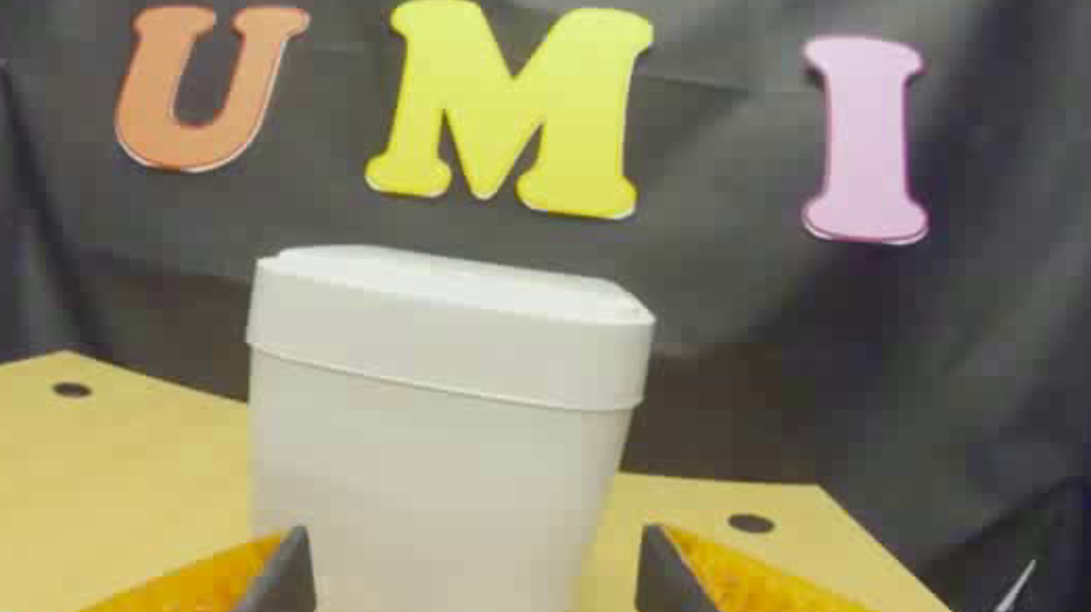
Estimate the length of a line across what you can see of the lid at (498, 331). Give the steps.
Physical size ≈ 19.2 cm
Edges: (253, 297), (646, 353)
Apparent size = √((646 − 253)² + (353 − 297)²) = 397 px
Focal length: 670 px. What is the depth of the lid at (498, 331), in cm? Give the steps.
Distance = focal length × physical size / apparent size = 670 × 19.2 / 397 = 32.4 cm
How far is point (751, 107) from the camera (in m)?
0.776
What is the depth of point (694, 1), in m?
0.798
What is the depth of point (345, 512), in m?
0.314
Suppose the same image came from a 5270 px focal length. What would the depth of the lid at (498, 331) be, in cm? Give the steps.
Distance = focal length × physical size / apparent size = 5270 × 19.2 / 397 = 254.9 cm
